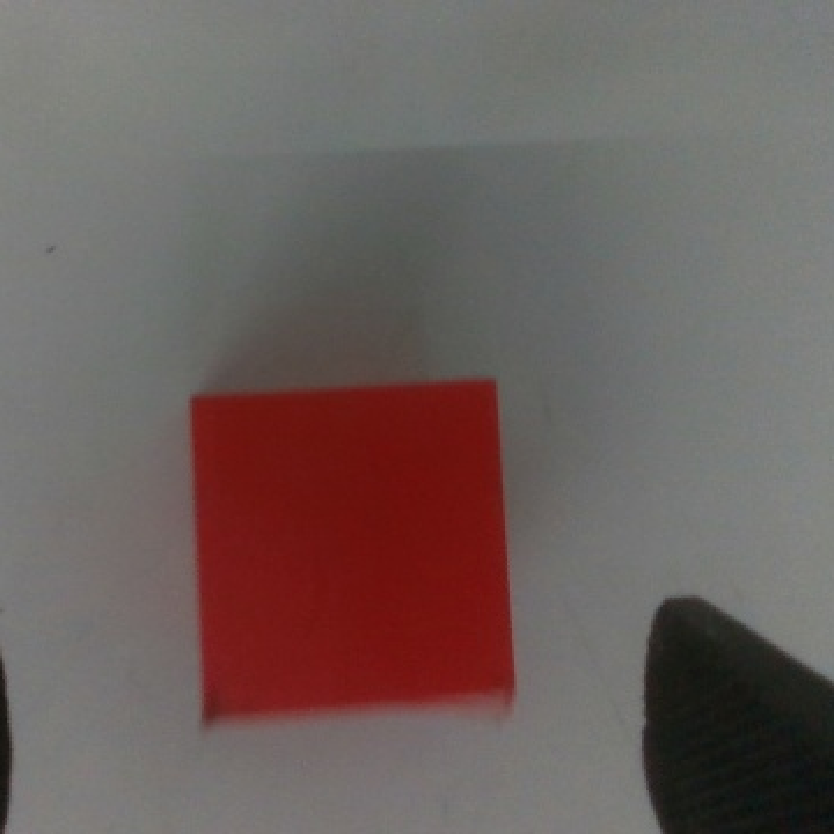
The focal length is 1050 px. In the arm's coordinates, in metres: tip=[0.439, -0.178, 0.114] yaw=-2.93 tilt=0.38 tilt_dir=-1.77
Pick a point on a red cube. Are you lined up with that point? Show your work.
Red cube: pixel (350, 473)
Spot straight below the gripper: (276, 615)
Offset right in the image ≈ 0.013 m
Offset up in the image ≈ 0.021 m
Image right, in the arm's axes = (cos(yaw), sin(yaw)) = (cos(-2.93), sin(-2.93)) = (-0.978, -0.210)
Image up, in the arm's axes = (-sin(yaw), cos(yaw)) = (0.210, -0.978)
Move = offset right × image right + offset up × image up = 0.013 × (-0.978, -0.210) + 0.021 × (0.210, -0.978) = (-0.008, -0.023) m
New position = tip + move = (0.439, -0.178) + (-0.008, -0.023) = (0.431, -0.201) m
Distance to move = √((-0.008)² + (-0.023)²) = 0.024 m
Lined up (within 0.02 m)? 0.024 ≥ 0.02, so no
